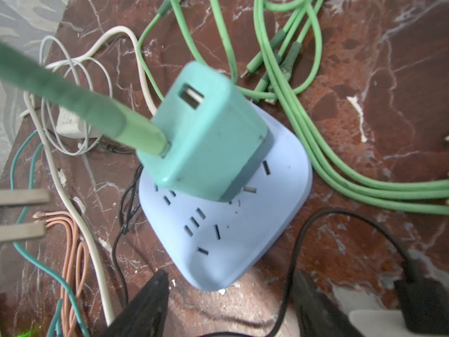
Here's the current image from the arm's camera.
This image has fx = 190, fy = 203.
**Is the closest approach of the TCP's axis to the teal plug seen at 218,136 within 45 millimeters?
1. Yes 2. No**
2.

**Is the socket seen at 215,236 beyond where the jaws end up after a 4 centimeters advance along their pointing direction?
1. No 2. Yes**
1.

